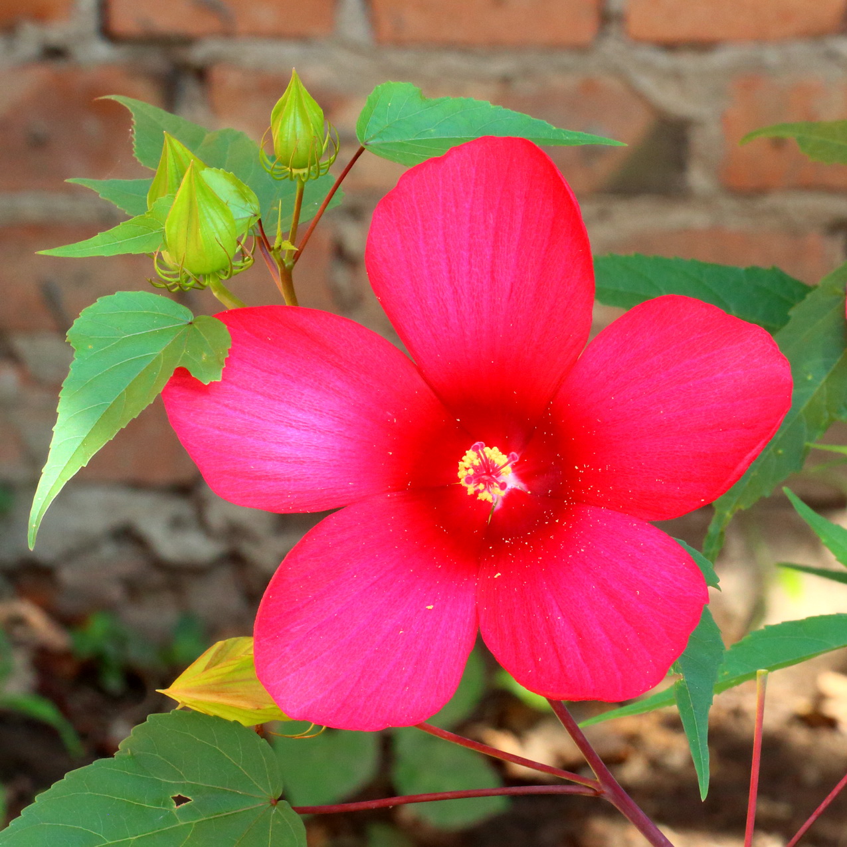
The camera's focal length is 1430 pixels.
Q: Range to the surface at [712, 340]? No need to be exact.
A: 31cm
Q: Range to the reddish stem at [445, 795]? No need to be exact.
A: 37cm
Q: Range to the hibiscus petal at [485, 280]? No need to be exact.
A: 33cm
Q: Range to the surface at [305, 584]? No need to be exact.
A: 32cm
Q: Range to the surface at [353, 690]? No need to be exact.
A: 31cm
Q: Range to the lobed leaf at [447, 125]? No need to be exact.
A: 36cm
